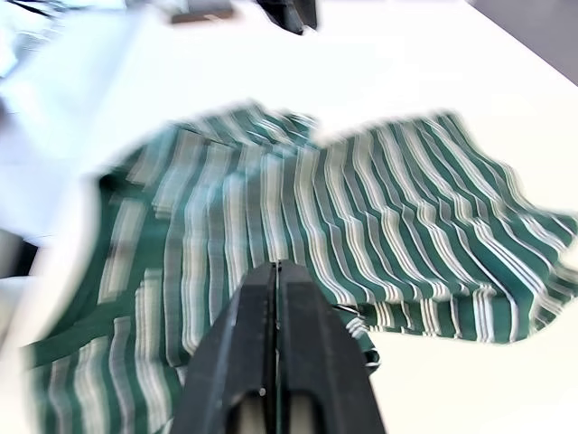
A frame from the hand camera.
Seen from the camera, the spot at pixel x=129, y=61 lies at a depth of 20 inches.
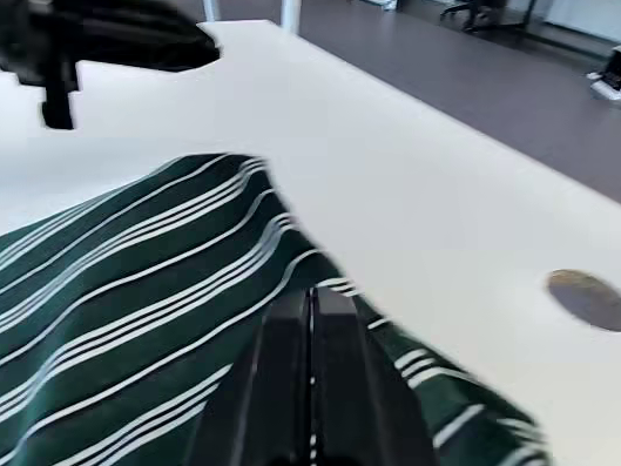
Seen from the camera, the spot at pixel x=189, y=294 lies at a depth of 8 inches.
